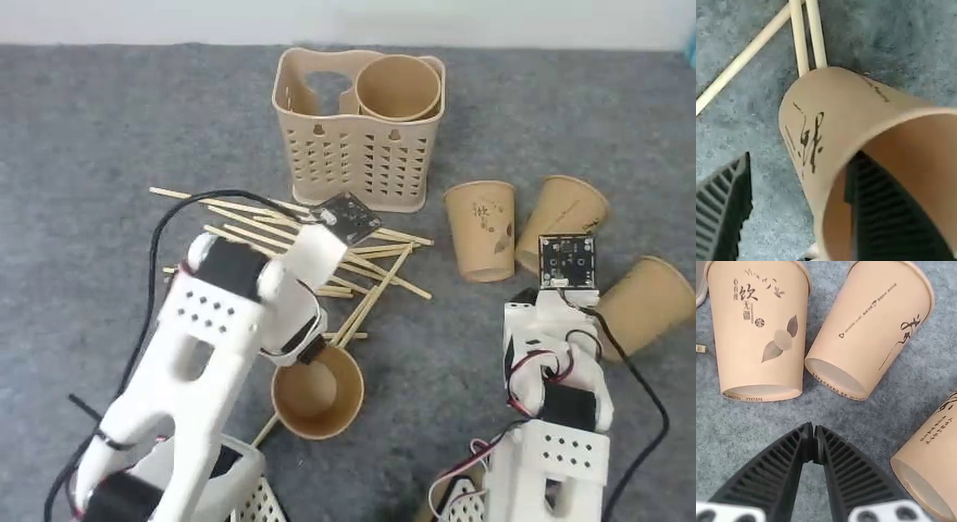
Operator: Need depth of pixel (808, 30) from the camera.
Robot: About 186 millimeters.
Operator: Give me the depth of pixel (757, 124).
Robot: About 208 millimeters from the camera.
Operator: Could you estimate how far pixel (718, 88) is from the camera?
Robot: It's roughly 195 millimeters from the lens.
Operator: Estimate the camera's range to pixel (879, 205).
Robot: It's 105 millimeters away.
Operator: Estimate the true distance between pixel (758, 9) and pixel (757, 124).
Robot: Roughly 64 millimeters in a straight line.
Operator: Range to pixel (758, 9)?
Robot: About 178 millimeters from the camera.
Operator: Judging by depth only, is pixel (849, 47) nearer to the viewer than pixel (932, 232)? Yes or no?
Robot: No.
